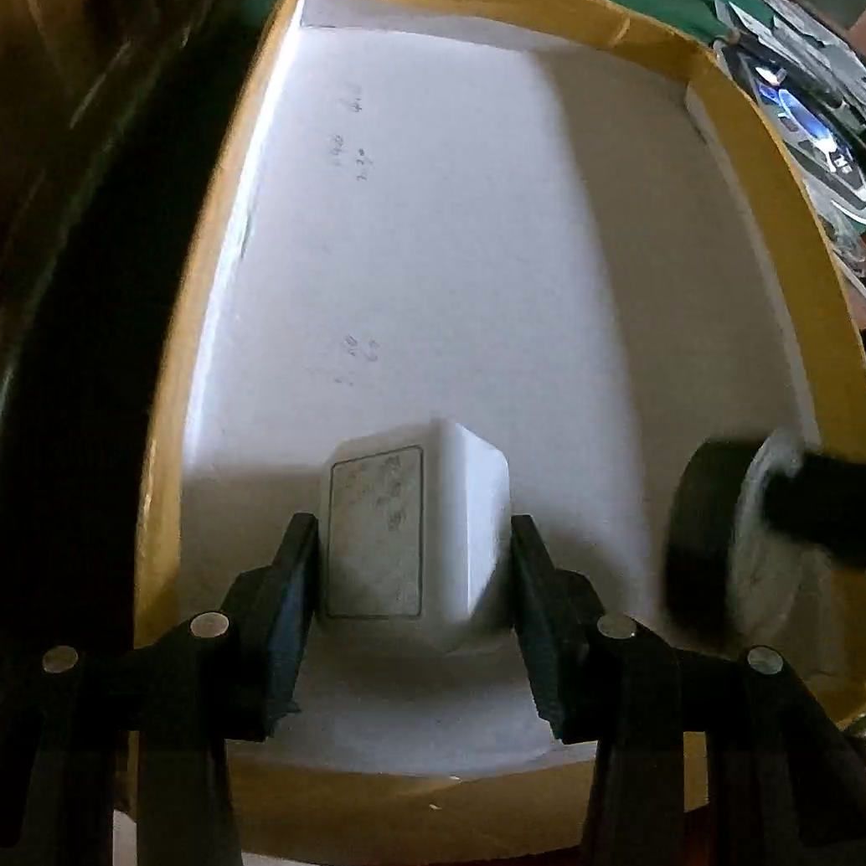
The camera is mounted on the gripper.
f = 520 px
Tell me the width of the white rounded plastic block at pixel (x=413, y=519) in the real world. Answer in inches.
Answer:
Approximately 1.5 inches
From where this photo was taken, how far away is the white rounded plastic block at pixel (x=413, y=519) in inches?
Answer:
Approximately 3.7 inches
